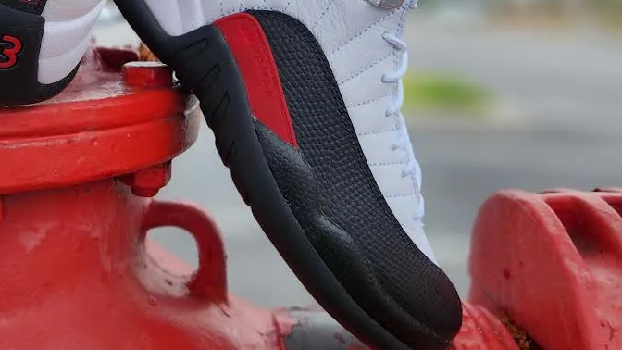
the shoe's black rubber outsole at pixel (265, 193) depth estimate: 68.1 cm
